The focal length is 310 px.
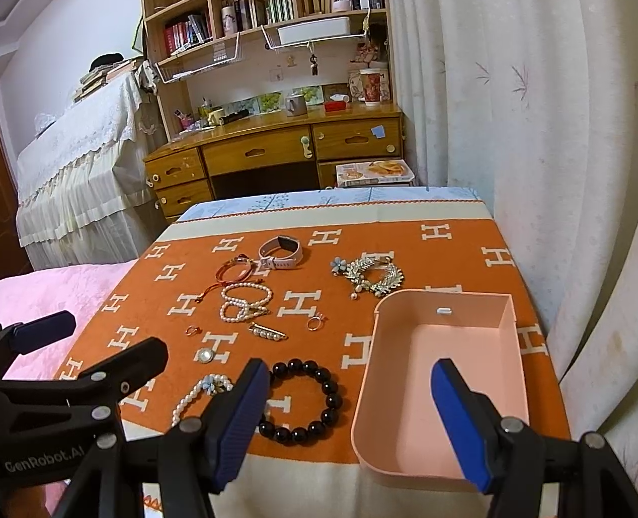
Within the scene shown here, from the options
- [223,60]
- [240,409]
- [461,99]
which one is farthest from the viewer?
[223,60]

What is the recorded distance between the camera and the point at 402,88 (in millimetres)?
1044

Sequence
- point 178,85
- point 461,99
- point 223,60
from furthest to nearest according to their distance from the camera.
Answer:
point 178,85, point 223,60, point 461,99

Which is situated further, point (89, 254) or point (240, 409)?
point (89, 254)

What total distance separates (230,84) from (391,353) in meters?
1.73

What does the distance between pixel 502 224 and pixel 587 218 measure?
25.9 cm

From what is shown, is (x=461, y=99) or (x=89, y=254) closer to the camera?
(x=461, y=99)

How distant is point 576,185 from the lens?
220mm

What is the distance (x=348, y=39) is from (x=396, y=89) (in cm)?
45.4

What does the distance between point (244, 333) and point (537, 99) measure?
1.415ft

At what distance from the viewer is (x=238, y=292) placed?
410 millimetres

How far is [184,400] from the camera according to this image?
0.897ft

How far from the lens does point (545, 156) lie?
0.854 feet

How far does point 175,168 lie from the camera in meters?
1.27

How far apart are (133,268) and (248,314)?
330 mm

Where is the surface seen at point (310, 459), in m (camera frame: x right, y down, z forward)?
(-0.011, 0.162, 0.212)

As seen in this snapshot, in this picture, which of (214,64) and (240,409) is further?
(214,64)

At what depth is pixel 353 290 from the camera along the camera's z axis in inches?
14.69

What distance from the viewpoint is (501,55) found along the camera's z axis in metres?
0.28

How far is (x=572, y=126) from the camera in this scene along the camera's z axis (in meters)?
0.20

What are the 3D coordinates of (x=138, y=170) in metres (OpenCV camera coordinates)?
(-0.931, -0.465, 1.336)

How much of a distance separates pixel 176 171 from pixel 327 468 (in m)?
1.39

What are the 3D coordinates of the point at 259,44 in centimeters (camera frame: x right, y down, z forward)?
(-35.2, -116.7, 135.3)
